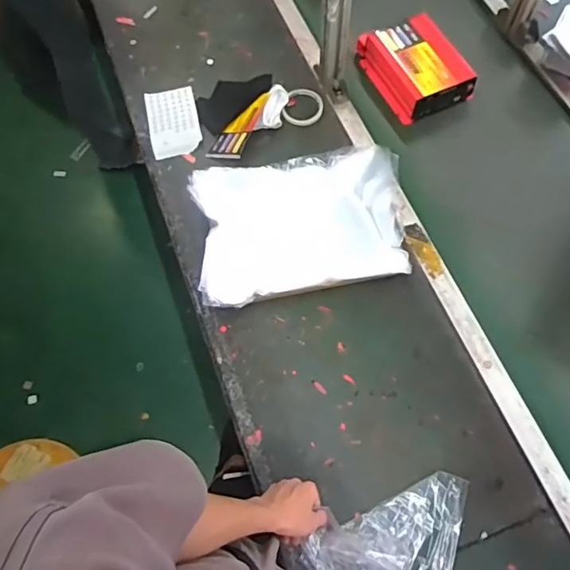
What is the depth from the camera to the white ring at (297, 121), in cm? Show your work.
Edge pixels: (282, 109), (324, 109)
Physical size parallel to the image plane: about 8.6 cm
Apparent size = 324 - 282 = 42 px
Focal length: about 510 px
Distance = focal length * physical size / apparent size = 510 * 8.6 / 42 = 104.4 cm
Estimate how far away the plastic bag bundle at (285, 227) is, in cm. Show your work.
Edge pixels: (197, 288), (409, 260)
Physical size parallel to the image plane: about 38.3 cm
Apparent size = sqrt((409 - 197)^2 + (288 - 260)^2) = 214 px
Distance = focal length * physical size / apparent size = 510 * 38.3 / 214 = 91.3 cm
